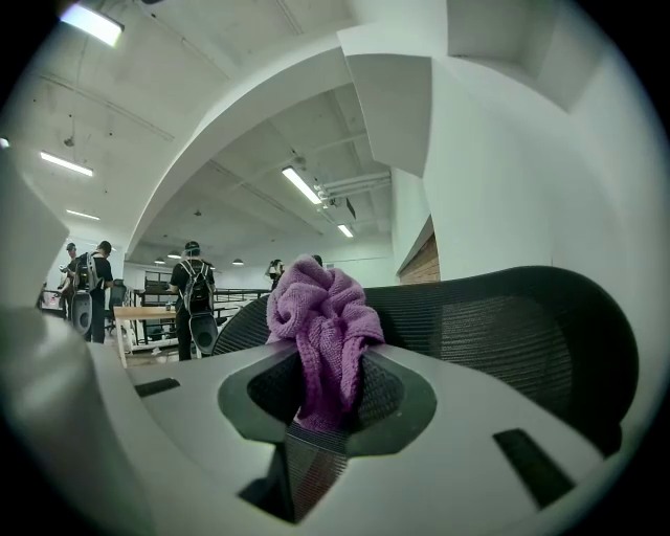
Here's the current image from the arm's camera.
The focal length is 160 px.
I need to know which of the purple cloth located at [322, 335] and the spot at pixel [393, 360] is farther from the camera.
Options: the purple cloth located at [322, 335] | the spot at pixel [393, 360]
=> the purple cloth located at [322, 335]
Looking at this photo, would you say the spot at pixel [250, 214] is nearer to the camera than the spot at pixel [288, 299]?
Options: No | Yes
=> No
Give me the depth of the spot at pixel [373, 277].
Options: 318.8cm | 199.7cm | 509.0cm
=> 509.0cm
